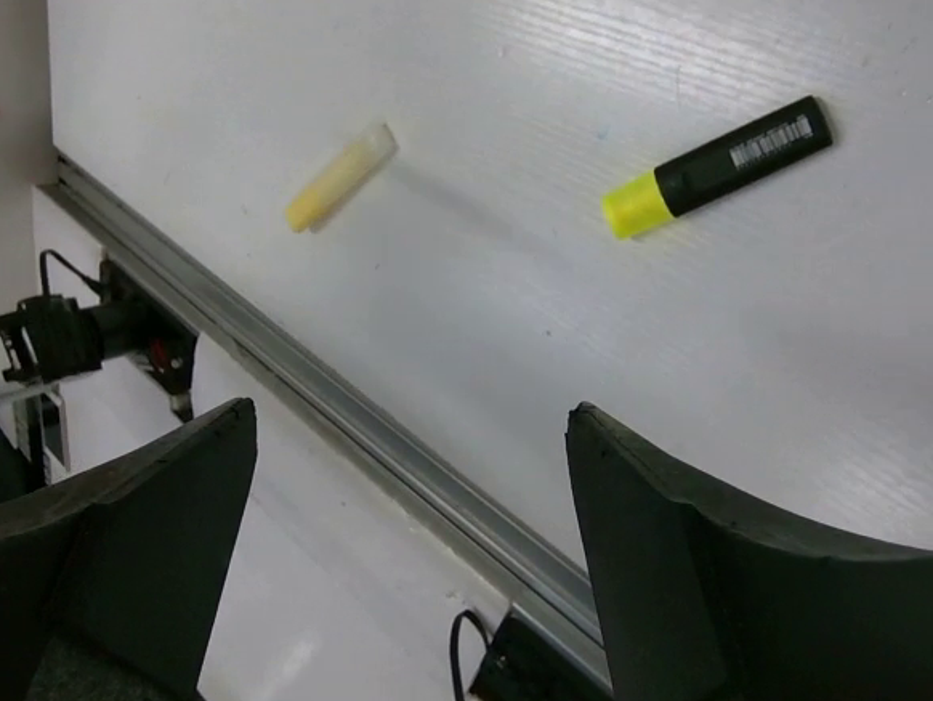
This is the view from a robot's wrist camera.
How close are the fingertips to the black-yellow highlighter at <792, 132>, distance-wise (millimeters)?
~227 mm.
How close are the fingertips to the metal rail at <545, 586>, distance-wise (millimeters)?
~346 mm.
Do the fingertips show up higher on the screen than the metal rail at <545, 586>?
Yes.
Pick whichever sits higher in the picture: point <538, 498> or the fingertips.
The fingertips.
